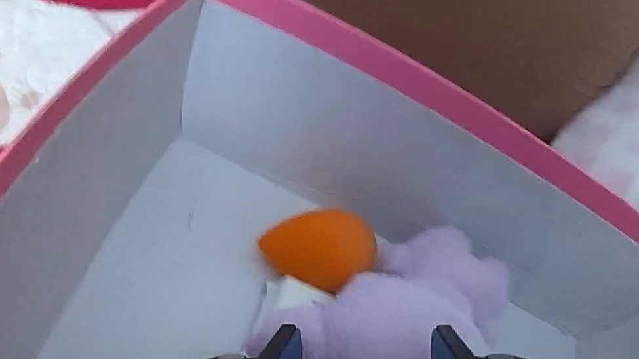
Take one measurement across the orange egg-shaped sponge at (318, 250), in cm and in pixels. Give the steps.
Actual size ≈ 4.5 cm
Edges: (280, 275), (364, 221)
Size in pixels = √((364 − 280)² + (275 − 221)²) = 100 px
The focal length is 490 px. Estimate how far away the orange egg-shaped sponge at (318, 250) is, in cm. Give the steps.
Depth = focal length × actual size ÷ size in pixels = 490 × 4.5 ÷ 100 = 22.1 cm
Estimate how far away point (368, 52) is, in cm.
17.8
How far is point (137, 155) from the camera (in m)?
0.197
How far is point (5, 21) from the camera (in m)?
0.228
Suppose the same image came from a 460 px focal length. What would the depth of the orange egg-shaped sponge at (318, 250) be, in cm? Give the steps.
Depth = focal length × actual size ÷ size in pixels = 460 × 4.5 ÷ 100 = 20.7 cm
